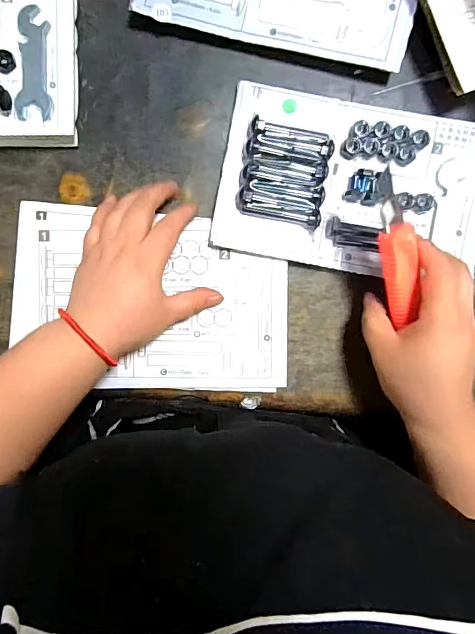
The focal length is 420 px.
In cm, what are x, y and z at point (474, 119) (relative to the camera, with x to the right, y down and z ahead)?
(21.4, -18.0, 38.9)

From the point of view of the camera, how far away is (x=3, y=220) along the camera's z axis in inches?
14.35

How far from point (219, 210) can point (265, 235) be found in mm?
47

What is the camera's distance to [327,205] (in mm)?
377

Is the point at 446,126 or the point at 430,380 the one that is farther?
the point at 446,126

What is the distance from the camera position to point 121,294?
0.318 m

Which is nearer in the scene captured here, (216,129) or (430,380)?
(430,380)

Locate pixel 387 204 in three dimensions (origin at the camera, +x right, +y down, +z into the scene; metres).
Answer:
(0.109, -0.084, 0.313)

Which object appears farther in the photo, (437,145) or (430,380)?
(437,145)

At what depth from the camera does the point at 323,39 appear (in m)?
0.360

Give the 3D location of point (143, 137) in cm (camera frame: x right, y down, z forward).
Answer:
(-8.8, -16.6, 37.1)

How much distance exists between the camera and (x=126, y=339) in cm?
32.6

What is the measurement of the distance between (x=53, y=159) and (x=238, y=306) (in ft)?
0.714

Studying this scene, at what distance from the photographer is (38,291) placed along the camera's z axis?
370 mm

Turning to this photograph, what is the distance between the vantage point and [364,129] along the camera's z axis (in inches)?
14.56

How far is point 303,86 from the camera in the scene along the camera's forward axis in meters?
0.370

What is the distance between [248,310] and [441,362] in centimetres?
15.7

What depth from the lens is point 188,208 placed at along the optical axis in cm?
35.5

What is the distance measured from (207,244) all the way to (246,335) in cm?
9.0

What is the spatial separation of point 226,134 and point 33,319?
0.806 feet

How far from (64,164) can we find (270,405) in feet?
0.969
